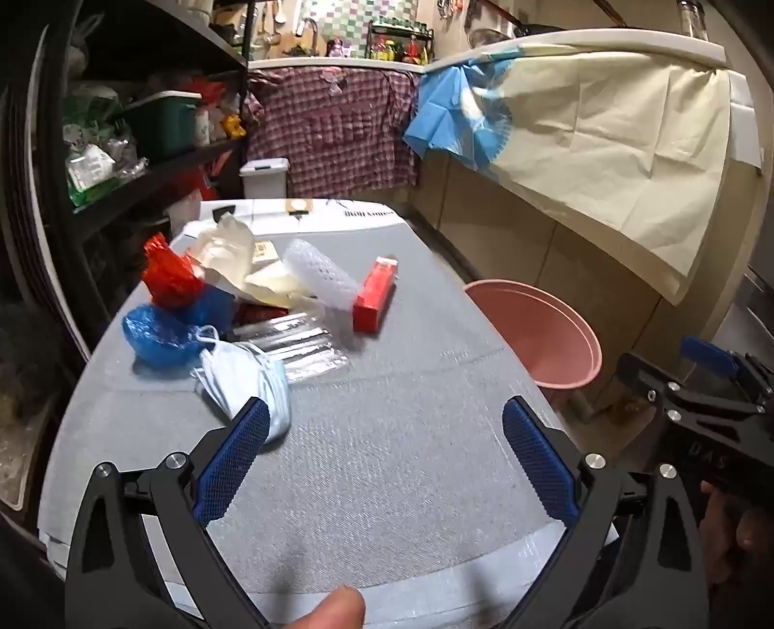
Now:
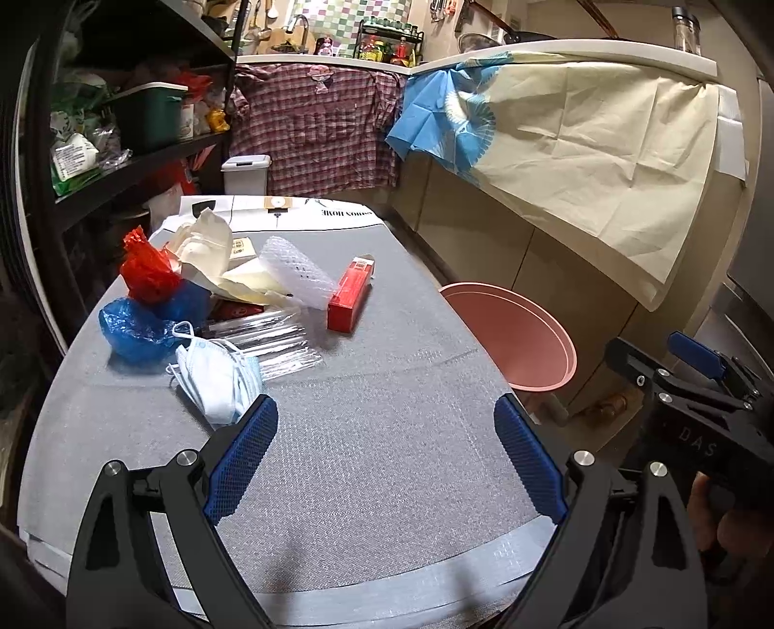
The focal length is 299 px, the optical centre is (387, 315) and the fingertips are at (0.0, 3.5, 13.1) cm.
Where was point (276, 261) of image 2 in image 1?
[299, 264]
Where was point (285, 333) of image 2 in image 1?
[311, 335]
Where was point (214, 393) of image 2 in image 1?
[240, 396]
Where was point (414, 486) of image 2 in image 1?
[440, 486]
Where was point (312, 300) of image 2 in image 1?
[337, 302]
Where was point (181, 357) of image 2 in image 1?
[206, 361]
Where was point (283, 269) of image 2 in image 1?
[307, 272]
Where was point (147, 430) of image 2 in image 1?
[173, 434]
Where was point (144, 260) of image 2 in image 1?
[166, 266]
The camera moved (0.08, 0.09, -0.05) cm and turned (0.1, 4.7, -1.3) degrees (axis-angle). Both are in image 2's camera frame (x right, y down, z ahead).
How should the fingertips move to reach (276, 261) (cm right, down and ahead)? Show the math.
Match in image 1: (299, 264)
Lens distortion: small
Corrected for the turn = (299, 264) rotated by (-0.1, -4.7, 1.3) degrees = (273, 261)
Shift in x = 273 − 276 = -3 px, too small to triangulate
Depth by eye ≈ 26.4 cm
Right of the camera ≈ -10.5 cm
Down from the camera ≈ -5.1 cm
Offset = (right, down, depth) − fingertips = (-10.5, -5.1, 26.4) − (0.0, 3.5, 13.1) = (-10.5, -8.6, 13.3) cm
Would the fingertips close on that exact spot? no
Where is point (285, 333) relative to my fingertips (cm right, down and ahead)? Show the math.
Match in image 1: (311, 335)
Lens distortion: small
Corrected for the turn = (311, 335) rotated by (-0.1, -4.7, 1.3) degrees = (284, 334)
Shift in x = 284 − 285 = -1 px, too small to triangulate
Depth by eye ≈ 28.0 cm
Right of the camera ≈ -10.0 cm
Down from the camera ≈ 1.7 cm
Offset = (right, down, depth) − fingertips = (-10.0, 1.7, 28.0) − (0.0, 3.5, 13.1) = (-10.0, -1.8, 14.9) cm
Would the fingertips close on that exact spot? no
